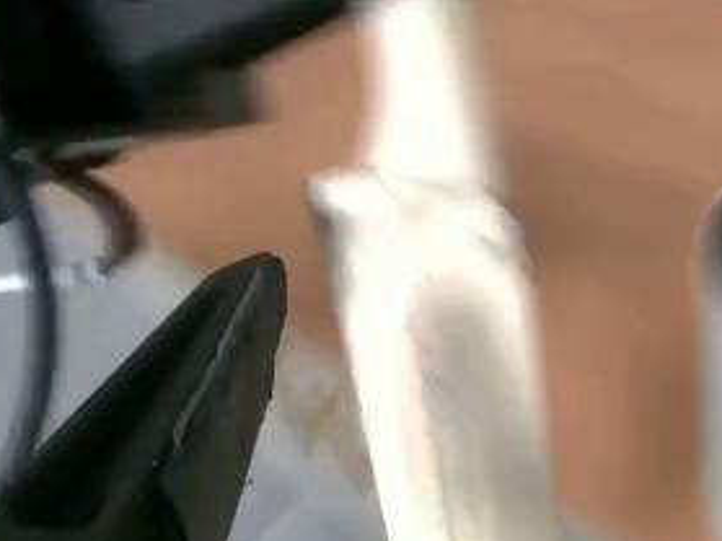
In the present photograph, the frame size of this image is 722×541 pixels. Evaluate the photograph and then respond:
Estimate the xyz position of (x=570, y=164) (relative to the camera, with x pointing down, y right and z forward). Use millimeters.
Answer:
(-99, 194, 761)

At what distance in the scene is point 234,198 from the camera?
0.903m

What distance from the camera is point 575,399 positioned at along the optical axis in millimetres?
568

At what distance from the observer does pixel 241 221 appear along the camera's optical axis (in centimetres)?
86.4

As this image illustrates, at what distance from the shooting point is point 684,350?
0.567m

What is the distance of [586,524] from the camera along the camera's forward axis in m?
0.498

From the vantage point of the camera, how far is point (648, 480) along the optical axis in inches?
19.84

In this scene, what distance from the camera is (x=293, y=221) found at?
0.835 metres

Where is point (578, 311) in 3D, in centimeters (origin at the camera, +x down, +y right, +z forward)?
(3.2, 16.7, 62.8)

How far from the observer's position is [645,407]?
0.543 m

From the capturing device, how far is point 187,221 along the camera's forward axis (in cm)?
89.9

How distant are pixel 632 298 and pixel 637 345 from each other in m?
0.048

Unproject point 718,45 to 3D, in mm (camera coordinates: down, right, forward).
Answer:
(-237, 370, 828)
